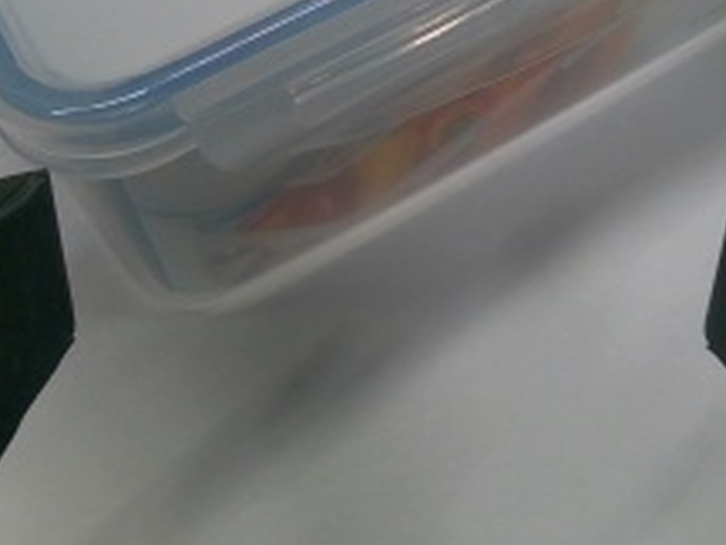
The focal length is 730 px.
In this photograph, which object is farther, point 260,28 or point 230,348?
point 230,348

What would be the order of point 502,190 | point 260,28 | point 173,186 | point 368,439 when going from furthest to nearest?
point 502,190
point 368,439
point 173,186
point 260,28

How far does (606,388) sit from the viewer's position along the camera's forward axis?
0.139 metres

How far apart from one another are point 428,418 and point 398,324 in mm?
19

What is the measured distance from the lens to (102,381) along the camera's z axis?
0.462ft

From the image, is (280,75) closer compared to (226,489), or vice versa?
(280,75)

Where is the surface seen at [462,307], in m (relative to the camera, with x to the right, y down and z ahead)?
(0.019, 0.007, 0.147)

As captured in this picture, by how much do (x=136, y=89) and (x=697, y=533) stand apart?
0.376 feet

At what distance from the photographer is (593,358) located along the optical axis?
0.142 m

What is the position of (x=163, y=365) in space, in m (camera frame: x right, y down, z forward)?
(-0.039, 0.018, 0.142)

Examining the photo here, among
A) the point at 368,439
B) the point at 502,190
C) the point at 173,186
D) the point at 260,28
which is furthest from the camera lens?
the point at 502,190

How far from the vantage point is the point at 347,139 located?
5.05 inches

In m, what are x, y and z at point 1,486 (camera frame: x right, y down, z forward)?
(-0.066, 0.039, 0.132)

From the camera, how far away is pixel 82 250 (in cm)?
15.5

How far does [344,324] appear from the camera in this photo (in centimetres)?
14.6

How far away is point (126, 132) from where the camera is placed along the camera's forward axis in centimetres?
9.0

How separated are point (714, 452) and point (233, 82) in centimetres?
10.6

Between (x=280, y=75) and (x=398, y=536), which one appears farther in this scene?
(x=398, y=536)

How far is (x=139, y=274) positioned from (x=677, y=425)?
0.344ft

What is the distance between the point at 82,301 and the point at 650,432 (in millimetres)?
113

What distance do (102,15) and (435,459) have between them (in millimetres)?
91

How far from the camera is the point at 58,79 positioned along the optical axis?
9.0cm

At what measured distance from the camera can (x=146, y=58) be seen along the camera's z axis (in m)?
0.092
